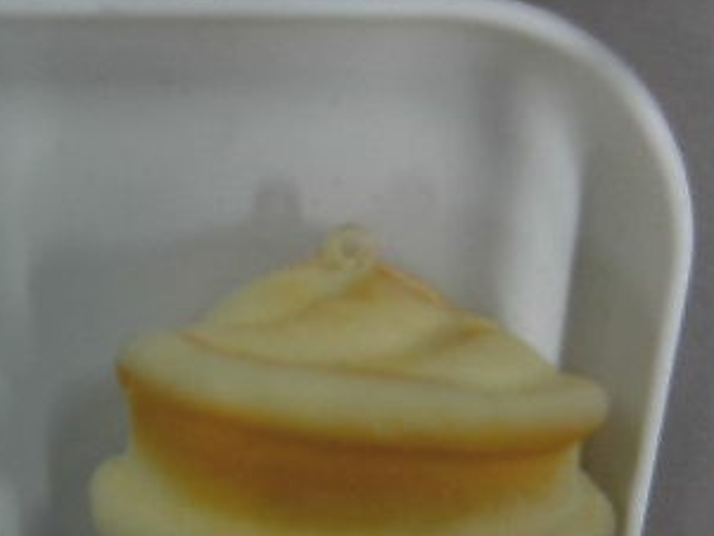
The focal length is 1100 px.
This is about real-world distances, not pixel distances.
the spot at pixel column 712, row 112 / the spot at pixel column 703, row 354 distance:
3.5 cm
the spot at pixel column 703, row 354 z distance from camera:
16.1 cm
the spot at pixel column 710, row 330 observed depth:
16.0 cm
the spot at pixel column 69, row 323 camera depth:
14.7 cm
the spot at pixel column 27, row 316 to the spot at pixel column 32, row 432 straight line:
1.8 cm
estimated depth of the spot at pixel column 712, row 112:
14.8 cm
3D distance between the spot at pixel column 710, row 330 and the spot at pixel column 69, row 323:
8.9 cm
